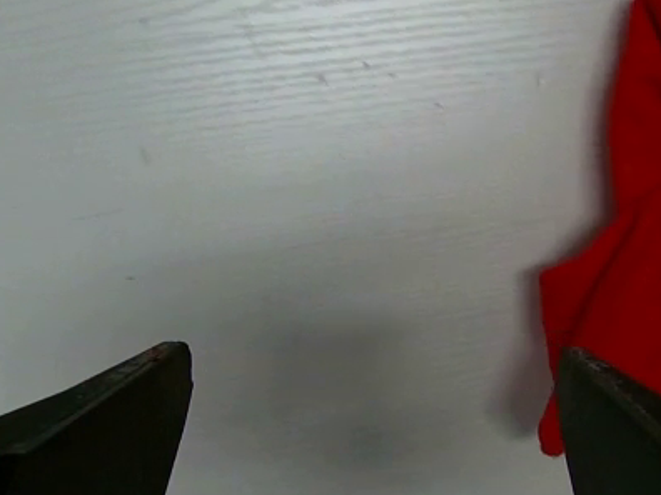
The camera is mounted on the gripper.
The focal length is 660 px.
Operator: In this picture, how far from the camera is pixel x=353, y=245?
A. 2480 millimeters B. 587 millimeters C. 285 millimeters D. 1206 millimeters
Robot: C.
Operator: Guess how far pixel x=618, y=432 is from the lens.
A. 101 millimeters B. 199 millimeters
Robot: A.
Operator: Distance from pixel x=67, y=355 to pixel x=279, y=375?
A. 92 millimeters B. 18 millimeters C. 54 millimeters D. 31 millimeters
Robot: A.
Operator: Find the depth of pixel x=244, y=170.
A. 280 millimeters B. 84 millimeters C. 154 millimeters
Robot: A.
